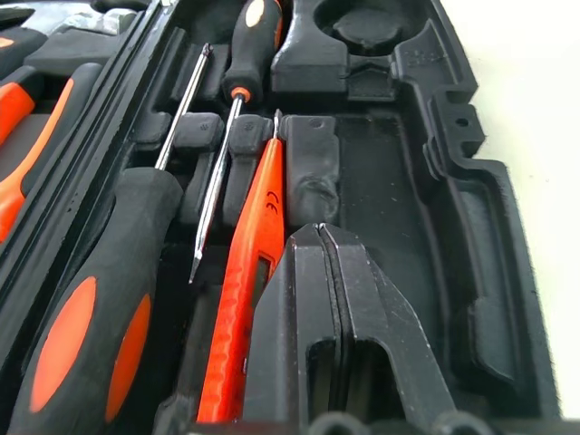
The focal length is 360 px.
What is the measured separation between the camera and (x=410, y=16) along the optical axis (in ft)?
0.608

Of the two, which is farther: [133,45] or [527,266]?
[133,45]

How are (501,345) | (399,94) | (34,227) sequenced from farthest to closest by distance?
(399,94) > (34,227) > (501,345)

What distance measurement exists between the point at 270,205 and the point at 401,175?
0.058 m

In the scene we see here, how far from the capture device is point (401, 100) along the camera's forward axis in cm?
15.6

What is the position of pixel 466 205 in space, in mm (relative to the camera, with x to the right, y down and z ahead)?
(57, -5, 115)

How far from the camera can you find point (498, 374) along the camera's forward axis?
0.295ft

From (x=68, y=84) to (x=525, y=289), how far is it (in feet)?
0.631

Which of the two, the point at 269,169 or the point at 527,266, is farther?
the point at 269,169

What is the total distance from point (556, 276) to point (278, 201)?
0.333ft

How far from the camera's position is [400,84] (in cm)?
15.4

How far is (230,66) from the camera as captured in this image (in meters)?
0.178

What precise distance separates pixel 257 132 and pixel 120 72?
7.6 centimetres

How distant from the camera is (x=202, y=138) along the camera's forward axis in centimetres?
13.8

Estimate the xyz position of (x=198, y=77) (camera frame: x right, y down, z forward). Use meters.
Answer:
(-0.043, -0.067, 0.166)

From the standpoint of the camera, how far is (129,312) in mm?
99

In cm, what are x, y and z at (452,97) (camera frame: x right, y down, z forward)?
(6.4, -4.9, 13.9)

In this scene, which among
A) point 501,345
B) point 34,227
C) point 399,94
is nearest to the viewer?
point 501,345

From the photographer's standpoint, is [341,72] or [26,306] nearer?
[26,306]

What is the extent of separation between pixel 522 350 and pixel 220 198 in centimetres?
10.2

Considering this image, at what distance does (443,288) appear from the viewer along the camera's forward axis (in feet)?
0.381

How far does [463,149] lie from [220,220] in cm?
8.9

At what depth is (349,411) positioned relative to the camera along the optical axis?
63 mm
